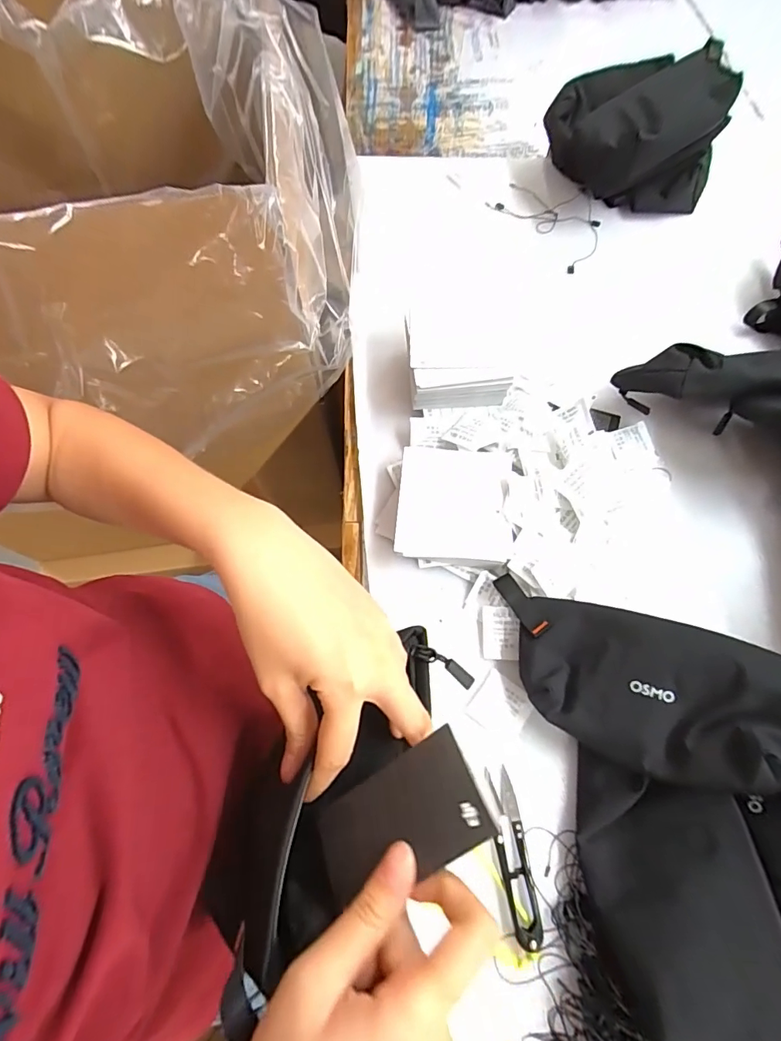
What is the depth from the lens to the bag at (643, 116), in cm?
58.7
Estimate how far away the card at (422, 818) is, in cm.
21.8
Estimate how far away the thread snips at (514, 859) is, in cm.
31.7
